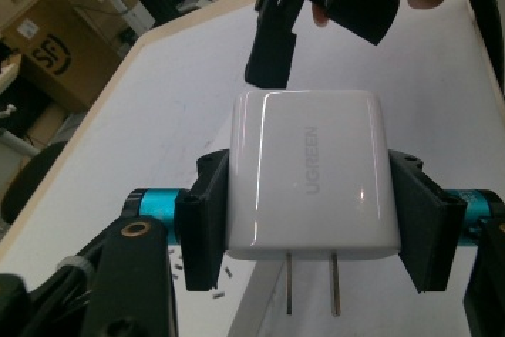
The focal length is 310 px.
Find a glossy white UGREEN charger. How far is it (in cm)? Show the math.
Pixel: (313, 209)
Edge pixels: (229, 175), (390, 175)
Apparent span = 390 − 229 = 161 px
Physical span ≈ 4.6 cm
Distance from the camera = focal length × physical span ÷ apparent span = 310 × 4.6 ÷ 161 = 8.9 cm
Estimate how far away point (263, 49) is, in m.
0.166
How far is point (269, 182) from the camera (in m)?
0.088
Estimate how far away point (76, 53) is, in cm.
220.0
